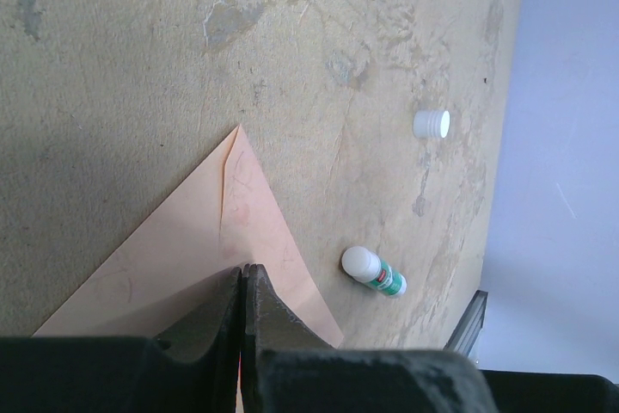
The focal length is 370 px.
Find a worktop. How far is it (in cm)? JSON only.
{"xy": [69, 94], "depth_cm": 9.3}
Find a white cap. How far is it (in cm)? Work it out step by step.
Location: (432, 124)
Endpoints: (413, 124), (449, 124)
Size in the image = 449 − 413 = 36 px
Physical size ≈ 2.5 cm
Depth = focal length × physical size ÷ size in the image = 370 × 2.5 ÷ 36 = 25.7 cm
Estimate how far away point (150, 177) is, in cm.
11.5
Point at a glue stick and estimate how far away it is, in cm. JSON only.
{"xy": [373, 270], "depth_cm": 21.6}
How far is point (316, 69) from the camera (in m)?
0.171
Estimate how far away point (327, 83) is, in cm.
18.0
